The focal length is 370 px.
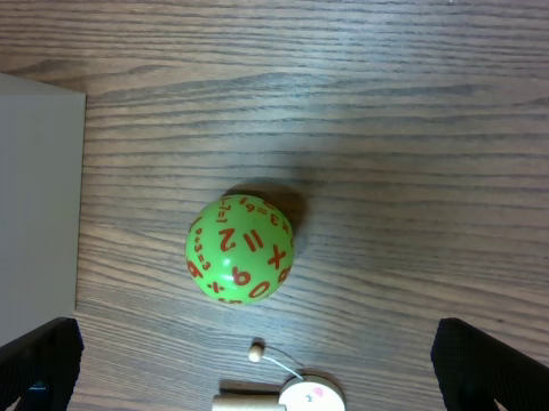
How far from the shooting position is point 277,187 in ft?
0.806

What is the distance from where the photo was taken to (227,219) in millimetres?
201

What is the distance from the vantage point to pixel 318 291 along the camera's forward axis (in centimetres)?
26.3

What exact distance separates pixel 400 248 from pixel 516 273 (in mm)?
70

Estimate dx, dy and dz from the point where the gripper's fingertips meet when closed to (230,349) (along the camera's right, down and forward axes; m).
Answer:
(-0.029, 0.080, 0.197)

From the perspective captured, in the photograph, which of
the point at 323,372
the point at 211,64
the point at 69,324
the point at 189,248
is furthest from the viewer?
the point at 323,372

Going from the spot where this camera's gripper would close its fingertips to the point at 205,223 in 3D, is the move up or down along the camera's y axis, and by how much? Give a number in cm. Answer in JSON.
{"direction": "up", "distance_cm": 2.5}

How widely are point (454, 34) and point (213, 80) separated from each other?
0.456 ft

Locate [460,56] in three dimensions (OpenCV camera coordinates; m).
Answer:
(0.101, -0.081, 0.207)

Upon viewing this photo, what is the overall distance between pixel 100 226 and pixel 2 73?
0.428ft

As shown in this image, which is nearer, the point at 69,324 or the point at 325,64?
the point at 69,324

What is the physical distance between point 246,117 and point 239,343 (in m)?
0.173

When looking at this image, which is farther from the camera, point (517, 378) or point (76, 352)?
point (76, 352)

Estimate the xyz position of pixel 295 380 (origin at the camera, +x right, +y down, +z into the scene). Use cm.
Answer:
(1.6, 13.5, 28.5)

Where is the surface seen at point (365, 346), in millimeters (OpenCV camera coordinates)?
(65, 101, 270)

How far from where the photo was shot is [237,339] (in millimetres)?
288

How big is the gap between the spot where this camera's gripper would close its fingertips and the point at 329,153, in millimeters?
159

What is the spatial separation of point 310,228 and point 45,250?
186mm

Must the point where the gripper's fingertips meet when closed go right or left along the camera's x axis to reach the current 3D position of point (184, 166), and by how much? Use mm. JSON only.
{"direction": "left", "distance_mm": 56}

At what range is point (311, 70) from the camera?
0.221m

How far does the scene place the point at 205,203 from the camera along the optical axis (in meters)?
0.258

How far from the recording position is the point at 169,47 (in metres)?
0.230

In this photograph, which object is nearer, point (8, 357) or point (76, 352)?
point (8, 357)

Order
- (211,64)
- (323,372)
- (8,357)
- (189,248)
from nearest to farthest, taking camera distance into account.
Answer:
(8,357) → (189,248) → (211,64) → (323,372)

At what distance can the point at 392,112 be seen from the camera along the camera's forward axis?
221mm

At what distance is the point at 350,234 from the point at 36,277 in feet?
0.718

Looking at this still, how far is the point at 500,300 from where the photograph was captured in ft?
0.800
